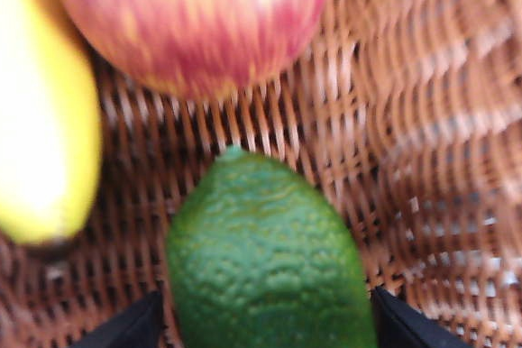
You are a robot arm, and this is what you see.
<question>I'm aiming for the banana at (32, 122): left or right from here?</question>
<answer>That's left.</answer>
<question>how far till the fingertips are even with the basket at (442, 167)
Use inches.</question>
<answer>0.7 in in the pointing direction.</answer>
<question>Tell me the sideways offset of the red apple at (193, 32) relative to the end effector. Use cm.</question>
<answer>1.7 cm to the left.</answer>
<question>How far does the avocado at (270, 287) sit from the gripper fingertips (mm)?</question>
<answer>Around 29 mm, I'd say.</answer>
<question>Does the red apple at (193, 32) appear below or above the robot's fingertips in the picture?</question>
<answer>The red apple at (193, 32) appears above the robot's fingertips in the picture.</answer>
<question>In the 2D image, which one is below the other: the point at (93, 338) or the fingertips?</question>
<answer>In the 2D image, the point at (93, 338) is below the fingertips.</answer>
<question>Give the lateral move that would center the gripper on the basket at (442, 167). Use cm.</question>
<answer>That's 5.3 cm to the right.</answer>
